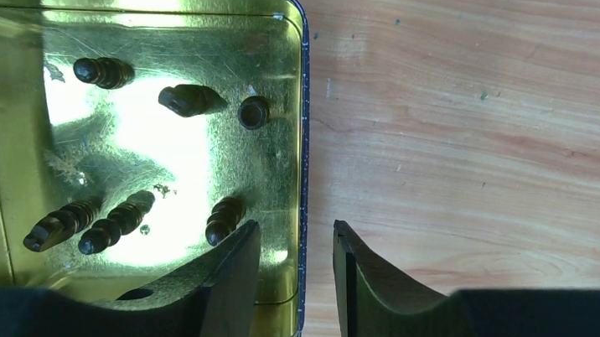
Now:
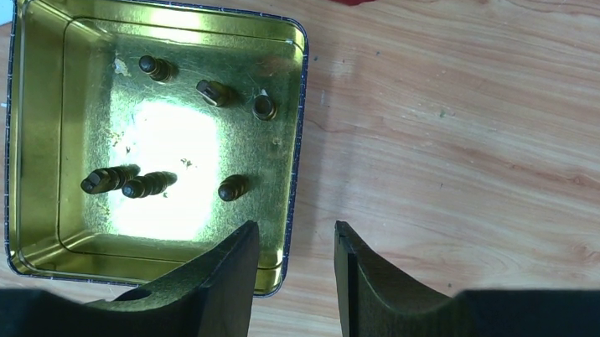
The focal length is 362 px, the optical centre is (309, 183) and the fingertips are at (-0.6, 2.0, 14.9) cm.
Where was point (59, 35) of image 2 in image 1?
out of view
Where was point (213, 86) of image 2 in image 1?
[181, 95]
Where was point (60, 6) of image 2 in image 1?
out of view
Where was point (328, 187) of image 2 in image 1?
[344, 200]
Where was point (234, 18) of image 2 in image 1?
out of view
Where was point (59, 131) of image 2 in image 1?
out of view
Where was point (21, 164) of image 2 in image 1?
out of view
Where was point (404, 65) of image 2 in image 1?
[433, 35]
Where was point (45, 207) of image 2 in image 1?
out of view
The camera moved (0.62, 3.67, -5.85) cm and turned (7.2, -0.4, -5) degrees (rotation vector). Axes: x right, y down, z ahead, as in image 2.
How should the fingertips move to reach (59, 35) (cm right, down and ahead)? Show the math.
In image 1: out of view, so can't triangulate
Depth ≈ 24.2 cm
Right of the camera ≈ -17.0 cm
Down from the camera ≈ -10.0 cm
Offset = (right, down, depth) − fingertips = (-17.0, -10.0, 24.2) − (-0.6, 2.0, 14.9) = (-16.4, -12.0, 9.3) cm
Between the fingers? no
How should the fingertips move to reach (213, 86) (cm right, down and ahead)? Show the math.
In image 1: (181, 95)
Lens distortion: small
With the camera's turn undone = (181, 95) rotated by (-7.2, 0.4, 5) degrees = (193, 132)
Shift in y = 132 − 86 = 46 px
Pixels from centre = 132 − 183 = -51 px
Depth = (focal length × move down − pixels from centre × move ahead) ÷ shift = (362 × 3.67 − (-51) × (-5.85)) ÷ 46 = (1328.54 − 298.35) ÷ 46 = 1030.19 ÷ 46 = 22.4 cm
Right of the camera = (x − centre x) × depth ÷ focal length = (213 − 309) × 22.4 ÷ 362 = -5.9 cm
Down from the camera = (y − centre y) × depth ÷ focal length = (86 − 183) × 22.4 ÷ 362 = -6.0 cm
Offset = (right, down, depth) − fingertips = (-5.9, -6.0, 22.4) − (-0.6, 2.0, 14.9) = (-5.3, -8.0, 7.5) cm
Between the fingers? no
